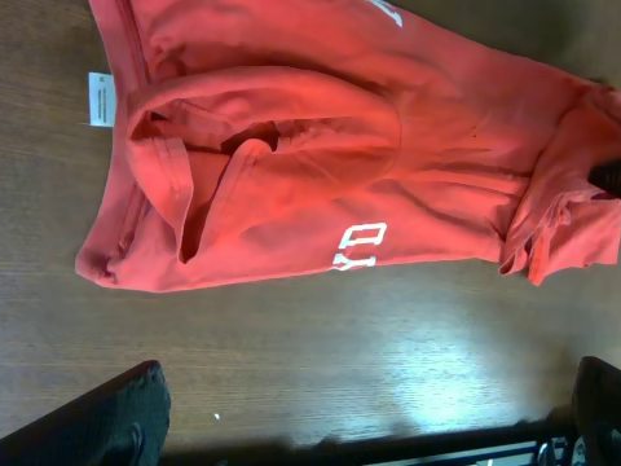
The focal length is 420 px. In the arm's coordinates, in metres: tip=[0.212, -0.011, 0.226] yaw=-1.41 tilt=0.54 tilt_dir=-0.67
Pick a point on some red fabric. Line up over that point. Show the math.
Red fabric: pixel (322, 118)
Going straight down, the gripper lands at: (243, 249)
Gap right in the image ≈ 0.055 m
Gap up in the image ≈ 0.093 m
Image right, in the arm's axes = (cos(yaw), sin(yaw)) = (cos(-1.41), sin(-1.41)) = (0.160, -0.987)
Image up, in the arm's axes = (-sin(yaw), cos(yaw)) = (0.987, 0.160)
Move = gap right × image right + gap up × image up = 0.055 × (0.160, -0.987) + 0.093 × (0.987, 0.160) = (0.101, -0.039) m
New position = tip + move = (0.212, -0.011) + (0.101, -0.039) = (0.313, -0.050) m
Length of the move = √(0.101² + (-0.039)²) = 0.108 m
Lined up before the move (within 0.02 m)? 0.108 ≥ 0.02, so no
